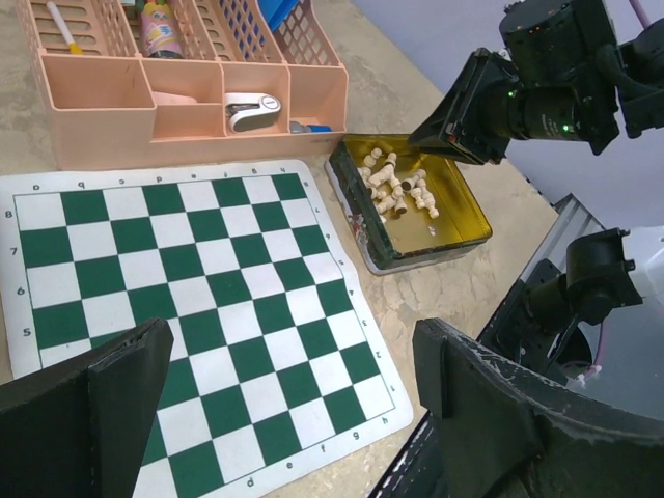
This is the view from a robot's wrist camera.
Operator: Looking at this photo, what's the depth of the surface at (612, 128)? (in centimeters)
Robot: Looks like 37.2 centimeters.
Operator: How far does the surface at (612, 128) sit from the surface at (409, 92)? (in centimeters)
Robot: Around 42.3 centimeters, point to point.
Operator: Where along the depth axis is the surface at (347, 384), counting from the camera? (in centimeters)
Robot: 44.7 centimeters from the camera.
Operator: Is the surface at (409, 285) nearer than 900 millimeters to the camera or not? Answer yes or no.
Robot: Yes
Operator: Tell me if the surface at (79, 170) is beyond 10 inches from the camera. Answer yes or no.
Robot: Yes
